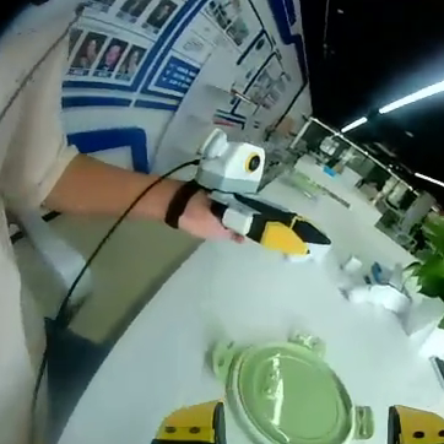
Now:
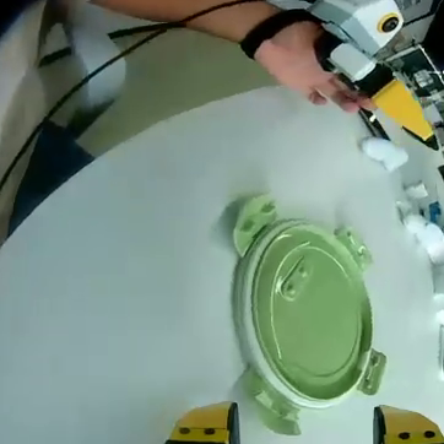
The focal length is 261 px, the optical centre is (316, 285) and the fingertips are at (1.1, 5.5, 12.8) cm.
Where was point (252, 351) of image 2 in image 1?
[256, 438]
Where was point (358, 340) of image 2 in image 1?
[340, 403]
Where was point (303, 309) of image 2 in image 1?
[285, 399]
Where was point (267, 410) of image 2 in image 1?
out of view
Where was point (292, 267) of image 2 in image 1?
[263, 376]
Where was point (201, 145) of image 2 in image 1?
[171, 318]
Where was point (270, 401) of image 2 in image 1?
out of view
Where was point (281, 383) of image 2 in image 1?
out of view
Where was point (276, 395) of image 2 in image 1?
out of view
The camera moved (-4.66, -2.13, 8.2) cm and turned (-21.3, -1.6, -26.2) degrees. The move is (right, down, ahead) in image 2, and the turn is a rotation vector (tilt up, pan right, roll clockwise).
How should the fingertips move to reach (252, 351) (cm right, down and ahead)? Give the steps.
Match in image 1: (256, 438)
Lens distortion: too large to triangulate
Depth by eye ≈ 16.0 cm
Right of the camera ≈ -4.1 cm
Down from the camera ≈ 4.2 cm
Offset = (right, down, depth) - fingertips = (-4.1, 4.2, 16.0) - (1.1, 5.5, 12.8) = (-5.2, -1.3, 3.2) cm
Between the fingers? no
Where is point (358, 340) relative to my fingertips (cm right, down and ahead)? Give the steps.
Match in image 1: (340, 403)
Lens distortion: too large to triangulate
Depth by eye ≈ 25.7 cm
Right of the camera ≈ 4.3 cm
Down from the camera ≈ 5.5 cm
Offset = (right, down, depth) - fingertips = (4.3, 5.5, 25.7) - (1.1, 5.5, 12.8) = (3.2, 0.0, 12.9) cm
Between the fingers? no
